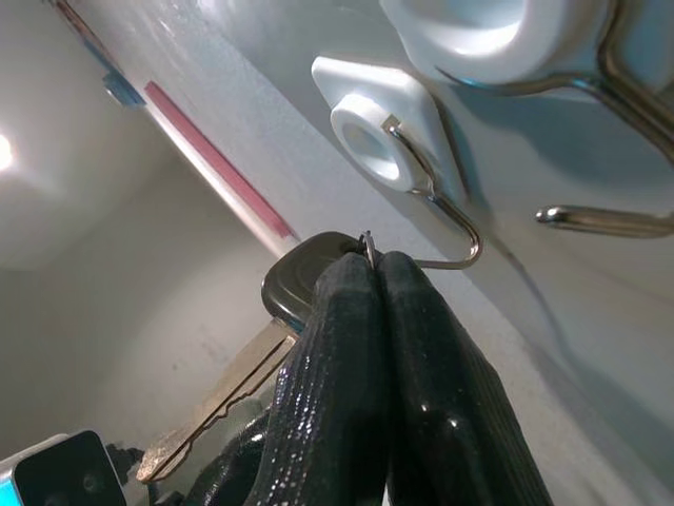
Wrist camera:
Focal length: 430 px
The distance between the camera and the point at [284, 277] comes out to 4.4 inches.
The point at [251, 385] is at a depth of 4.1 inches.
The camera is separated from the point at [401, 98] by 3.6 inches.
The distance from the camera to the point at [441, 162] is 3.9 inches.
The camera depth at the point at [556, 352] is 5.9 inches.
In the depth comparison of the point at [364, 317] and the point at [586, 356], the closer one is the point at [364, 317].
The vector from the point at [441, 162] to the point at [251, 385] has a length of 2.8 inches.
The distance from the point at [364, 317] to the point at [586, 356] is 4.0 inches.
